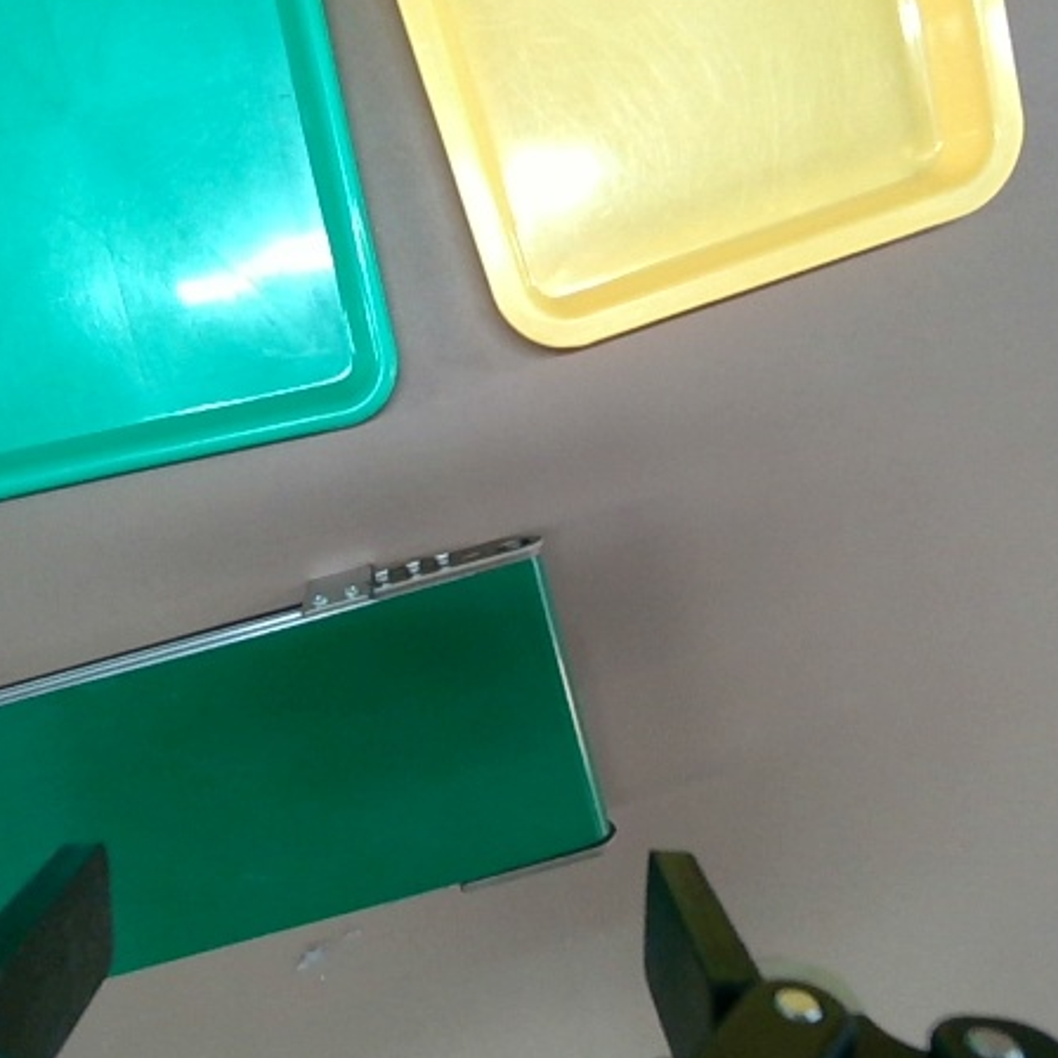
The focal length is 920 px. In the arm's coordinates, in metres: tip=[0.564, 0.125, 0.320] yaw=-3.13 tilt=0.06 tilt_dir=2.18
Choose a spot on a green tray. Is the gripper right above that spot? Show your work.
Green tray: pixel (76, 180)
Spot straight below the gripper: (398, 572)
Error right in the image ~ -0.151 m
Error up in the image ~ 0.187 m
Image right, in the arm's axes = (cos(yaw), sin(yaw)) = (cos(-3.13), sin(-3.13)) = (-1.000, -0.012)
Image up, in the arm's axes = (-sin(yaw), cos(yaw)) = (0.012, -1.000)
Move = error right * image right + error up * image up = -0.151 * (-1.000, -0.012) + 0.187 * (0.012, -1.000) = (0.153, -0.185) m
Goal = tip + move = (0.564, 0.125) + (0.153, -0.185) = (0.717, -0.060) m
Length of the move = sqrt(0.153**2 + (-0.185)**2) = 0.240 m
Lined up (within 0.02 m)? 0.240 >= 0.02, so no
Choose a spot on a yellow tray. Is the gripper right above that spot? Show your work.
Yellow tray: pixel (674, 140)
Spot straight below the gripper: (398, 572)
Error right in the image ~ 0.140 m
Error up in the image ~ 0.203 m
Image right, in the arm's axes = (cos(yaw), sin(yaw)) = (cos(-3.13), sin(-3.13)) = (-1.000, -0.012)
Image up, in the arm's axes = (-sin(yaw), cos(yaw)) = (0.012, -1.000)
Move = error right * image right + error up * image up = 0.140 * (-1.000, -0.012) + 0.203 * (0.012, -1.000) = (-0.138, -0.205) m
Goal = tip + move = (0.564, 0.125) + (-0.138, -0.205) = (0.426, -0.080) m
Length of the move = sqrt((-0.138)**2 + (-0.205)**2) = 0.247 m
Lined up (within 0.02 m)? 0.247 >= 0.02, so no
